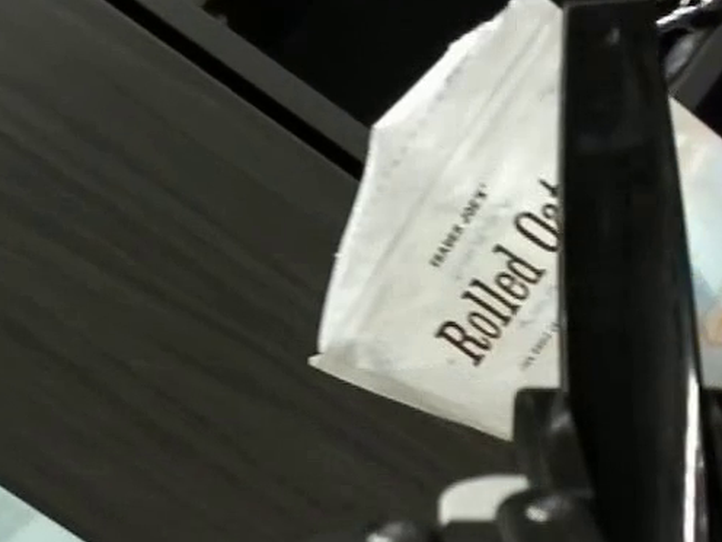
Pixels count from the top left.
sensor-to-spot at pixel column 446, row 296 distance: 0.495 m.
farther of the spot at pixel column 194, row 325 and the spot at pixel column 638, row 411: The spot at pixel column 194, row 325.
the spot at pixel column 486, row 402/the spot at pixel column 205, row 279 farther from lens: The spot at pixel column 205, row 279.
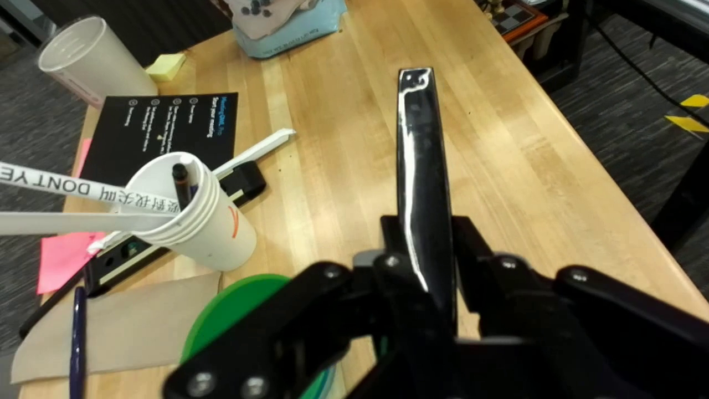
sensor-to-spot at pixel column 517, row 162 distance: 0.374 m.
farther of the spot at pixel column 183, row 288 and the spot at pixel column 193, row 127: The spot at pixel column 193, row 127.
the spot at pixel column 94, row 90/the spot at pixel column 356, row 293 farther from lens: The spot at pixel column 94, row 90.
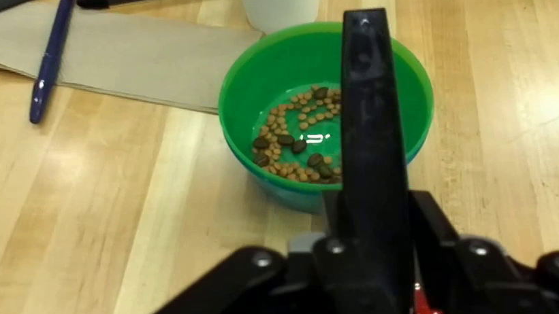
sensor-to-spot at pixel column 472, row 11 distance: 0.386 m.
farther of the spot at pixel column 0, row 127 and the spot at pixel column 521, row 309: The spot at pixel column 0, row 127.
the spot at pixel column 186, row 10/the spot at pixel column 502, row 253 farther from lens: The spot at pixel column 186, row 10.
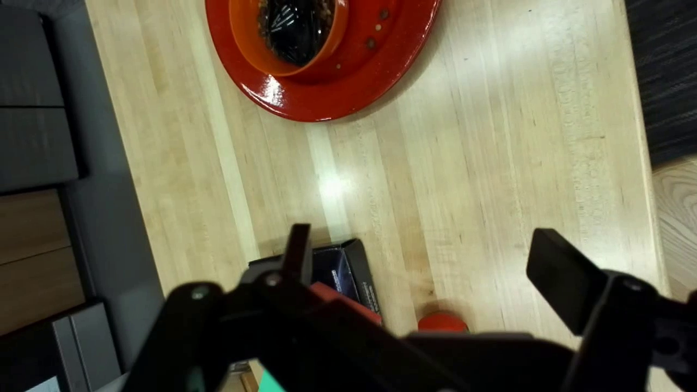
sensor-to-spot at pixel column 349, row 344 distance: 0.082 m.
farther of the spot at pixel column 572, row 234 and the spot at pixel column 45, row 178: The spot at pixel column 45, row 178.
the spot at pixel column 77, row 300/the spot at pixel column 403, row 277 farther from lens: The spot at pixel column 77, row 300.
